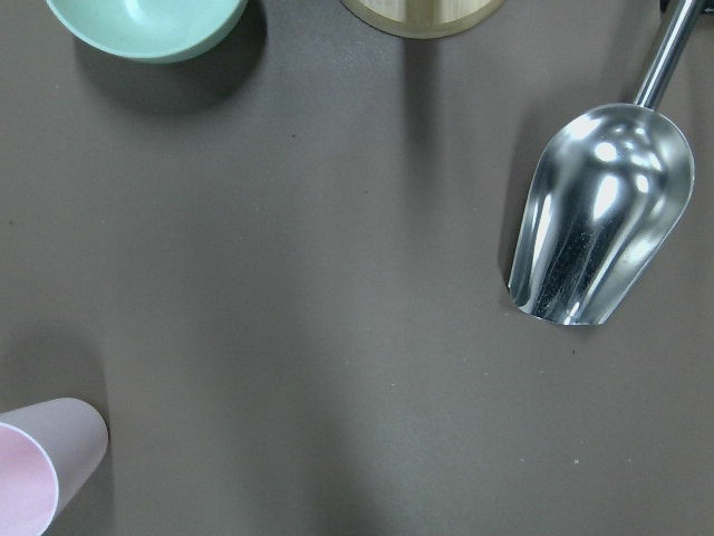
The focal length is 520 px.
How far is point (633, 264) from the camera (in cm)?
33.5
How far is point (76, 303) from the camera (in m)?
0.368
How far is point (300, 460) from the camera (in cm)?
37.1
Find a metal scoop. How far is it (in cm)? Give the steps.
Pixel: (597, 219)
Endpoints: (567, 124), (686, 205)
Apparent size = sqrt((686 - 567)^2 + (205 - 124)^2) = 144 px
Actual size: about 9.0 cm
Depth = focal length * actual size / apparent size = 520 * 9.0 / 144 = 32.5 cm
